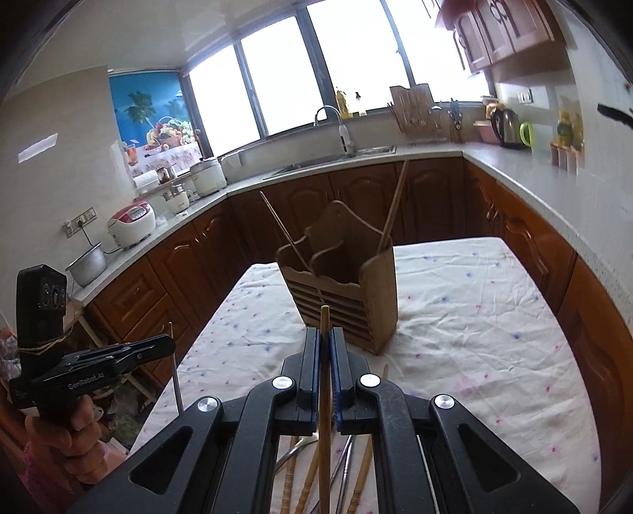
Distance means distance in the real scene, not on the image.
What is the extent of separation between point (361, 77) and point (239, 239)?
1.555 metres

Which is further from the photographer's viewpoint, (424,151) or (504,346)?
(424,151)

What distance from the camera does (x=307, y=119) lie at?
1.752 m

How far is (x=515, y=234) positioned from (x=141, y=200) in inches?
81.02

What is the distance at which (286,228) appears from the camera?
152.0cm

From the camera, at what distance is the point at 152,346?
167mm

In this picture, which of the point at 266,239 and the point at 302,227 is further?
the point at 266,239

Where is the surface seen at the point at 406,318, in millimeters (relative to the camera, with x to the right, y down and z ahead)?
(130, 73, 349)

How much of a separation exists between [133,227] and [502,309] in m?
1.475

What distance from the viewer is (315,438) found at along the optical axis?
0.748 ft

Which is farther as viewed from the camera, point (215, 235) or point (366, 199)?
point (215, 235)

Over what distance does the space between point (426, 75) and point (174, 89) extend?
2273 mm

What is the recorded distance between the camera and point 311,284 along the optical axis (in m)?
0.315

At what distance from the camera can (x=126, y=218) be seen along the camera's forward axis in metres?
0.961

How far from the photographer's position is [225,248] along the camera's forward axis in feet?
4.915

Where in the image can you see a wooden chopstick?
(325,395)

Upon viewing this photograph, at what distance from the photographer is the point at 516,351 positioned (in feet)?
0.756

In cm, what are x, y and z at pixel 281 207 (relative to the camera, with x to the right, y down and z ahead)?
(-24.0, -38.6, 143.6)
